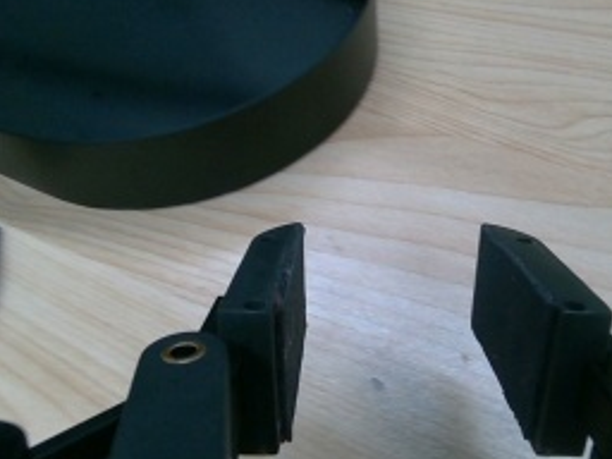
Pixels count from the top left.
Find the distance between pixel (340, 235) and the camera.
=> 6.0 inches.
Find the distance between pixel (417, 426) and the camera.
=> 4.6 inches.
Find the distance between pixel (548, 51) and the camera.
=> 7.4 inches.
